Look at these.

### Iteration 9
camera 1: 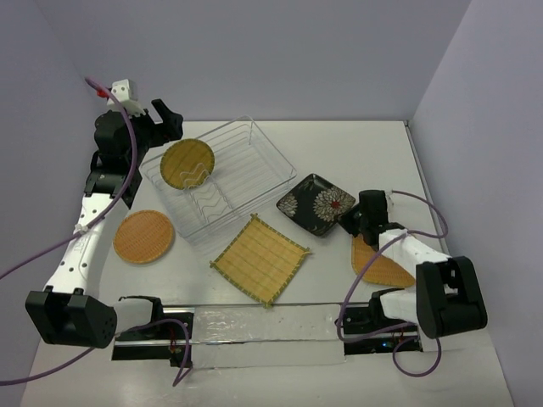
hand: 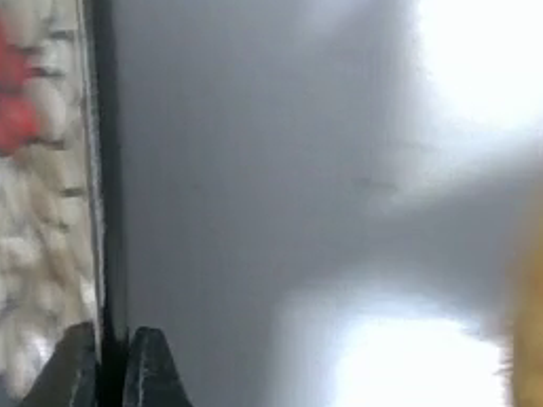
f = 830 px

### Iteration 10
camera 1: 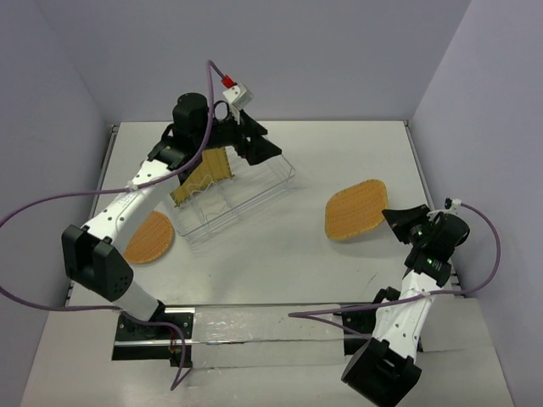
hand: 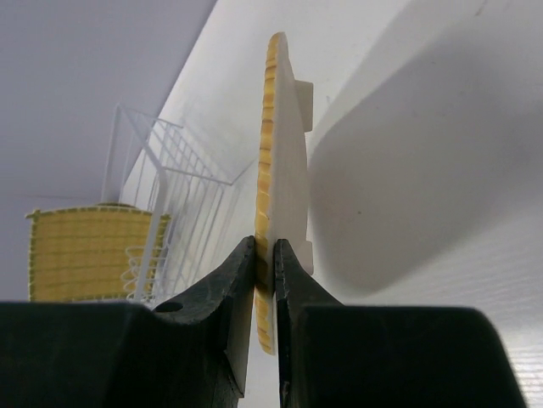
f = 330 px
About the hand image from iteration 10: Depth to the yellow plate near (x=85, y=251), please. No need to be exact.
about 57 centimeters
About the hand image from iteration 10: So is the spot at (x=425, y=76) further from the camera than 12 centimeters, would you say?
yes
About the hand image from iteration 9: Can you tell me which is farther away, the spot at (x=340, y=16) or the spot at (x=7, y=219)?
the spot at (x=7, y=219)
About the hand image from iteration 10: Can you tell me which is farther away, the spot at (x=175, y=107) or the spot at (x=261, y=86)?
the spot at (x=175, y=107)
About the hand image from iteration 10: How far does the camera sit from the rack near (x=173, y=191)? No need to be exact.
about 67 centimeters
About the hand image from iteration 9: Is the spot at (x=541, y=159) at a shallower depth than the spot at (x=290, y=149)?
yes
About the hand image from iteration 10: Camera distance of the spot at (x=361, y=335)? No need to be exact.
about 3 centimeters
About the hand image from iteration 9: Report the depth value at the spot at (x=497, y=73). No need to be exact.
about 13 centimeters
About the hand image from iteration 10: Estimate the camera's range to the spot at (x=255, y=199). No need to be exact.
about 44 centimeters
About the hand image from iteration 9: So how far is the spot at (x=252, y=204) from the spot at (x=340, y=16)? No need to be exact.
about 4 centimeters
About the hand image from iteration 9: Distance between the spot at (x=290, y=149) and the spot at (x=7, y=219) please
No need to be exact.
about 7 centimeters
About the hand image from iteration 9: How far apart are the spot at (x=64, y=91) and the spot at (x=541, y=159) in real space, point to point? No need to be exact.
about 9 centimeters
